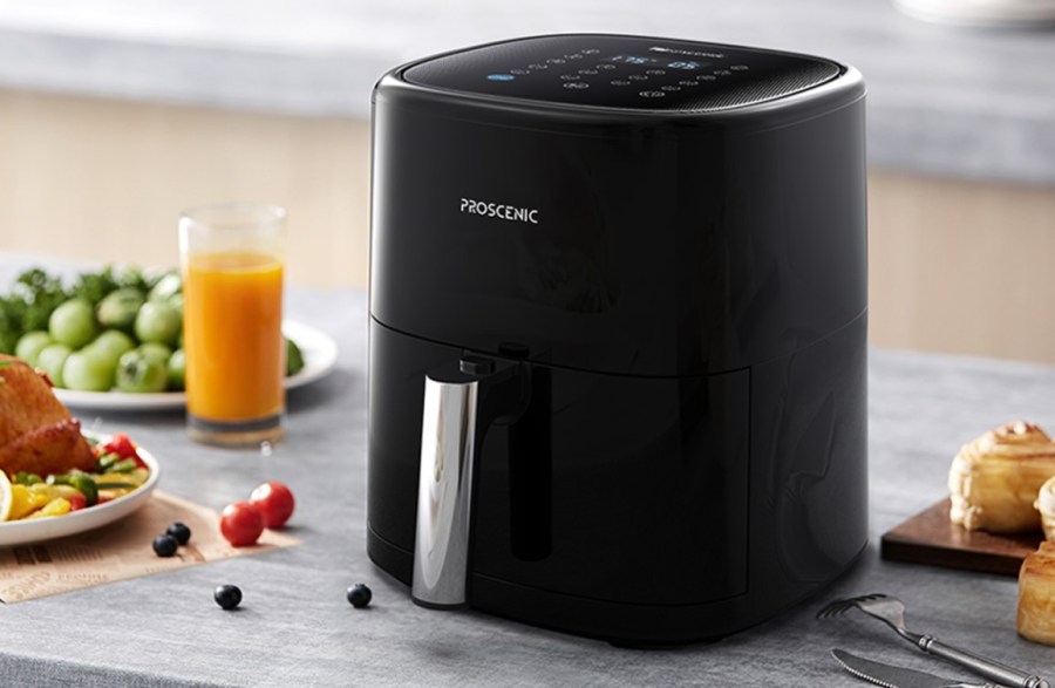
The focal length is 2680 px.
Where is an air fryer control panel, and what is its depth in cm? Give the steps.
Position in the image: (625, 73)
Endpoints: (407, 69), (836, 76)
Size in pixels = √((836 − 407)² + (76 − 69)²) = 429 px
True size ≈ 23.1 cm
Depth = focal length × true size ÷ size in pixels = 2680 × 23.1 ÷ 429 = 144.3 cm
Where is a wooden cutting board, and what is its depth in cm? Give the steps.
Position in the image: (955, 544)
Endpoints: (883, 536), (1034, 551)
Size in pixels = √((1034 − 883)² + (551 − 536)²) = 152 px
True size ≈ 8.7 cm
Depth = focal length × true size ÷ size in pixels = 2680 × 8.7 ÷ 152 = 153.4 cm
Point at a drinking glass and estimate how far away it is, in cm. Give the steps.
Position in the image: (233, 321)
Endpoints: (231, 204), (236, 445)
Size in pixels = √((236 − 231)² + (445 − 204)²) = 241 px
True size ≈ 15.5 cm
Depth = focal length × true size ÷ size in pixels = 2680 × 15.5 ÷ 241 = 172.4 cm
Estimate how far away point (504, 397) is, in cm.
140.2
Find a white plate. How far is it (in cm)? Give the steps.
Position in the image: (177, 400)
Endpoints: (62, 402), (337, 348)
Size in pixels = √((337 − 62)² + (402 − 348)²) = 280 px
True size ≈ 19.1 cm
Depth = focal length × true size ÷ size in pixels = 2680 × 19.1 ÷ 280 = 182.8 cm
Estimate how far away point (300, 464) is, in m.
1.69
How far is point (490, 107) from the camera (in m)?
1.39
